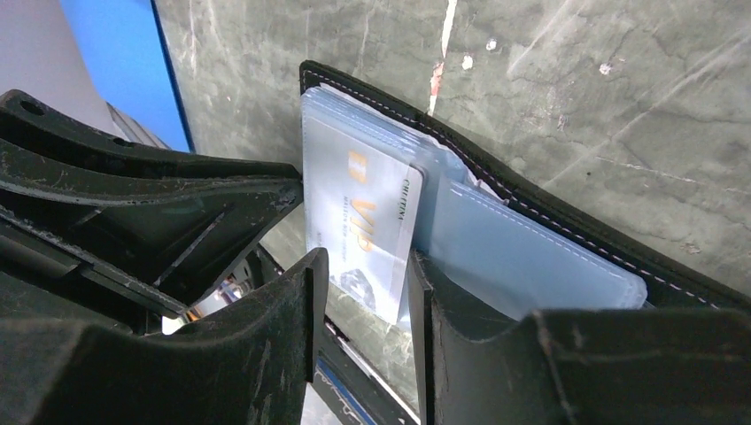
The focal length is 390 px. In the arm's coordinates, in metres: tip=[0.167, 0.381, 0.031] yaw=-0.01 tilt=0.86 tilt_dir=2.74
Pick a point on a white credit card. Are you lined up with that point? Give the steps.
White credit card: at (363, 188)
Where the gripper would land, going straight down: (382, 250)
Error right in the picture ≈ -0.008 m
Error up in the picture ≈ 0.025 m
Picture right, in the arm's axes = (cos(yaw), sin(yaw)) = (cos(-0.01), sin(-0.01)) = (1.000, -0.010)
Picture up, in the arm's axes = (-sin(yaw), cos(yaw)) = (0.010, 1.000)
Move = error right × picture right + error up × picture up = -0.008 × (1.000, -0.010) + 0.025 × (0.010, 1.000) = (-0.008, 0.025) m
New position = tip + move = (0.167, 0.381) + (-0.008, 0.025) = (0.159, 0.406) m
Length of the move = √((-0.008)² + 0.025²) = 0.026 m
Lined up (within 0.02 m)? 0.026 ≥ 0.02, so no
